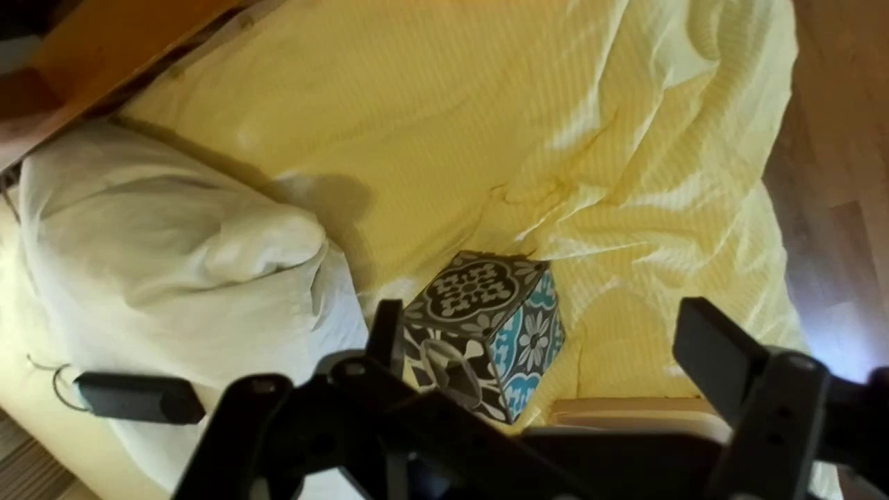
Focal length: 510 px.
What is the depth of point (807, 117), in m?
1.116
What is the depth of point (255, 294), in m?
0.493
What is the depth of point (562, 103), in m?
0.427
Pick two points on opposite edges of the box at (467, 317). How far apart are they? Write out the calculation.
Real span ≈ 15.7 cm
Edges: (417, 295), (554, 357)
Span in the image = sqrt((554 - 417)^2 + (357 - 295)^2) = 150 px
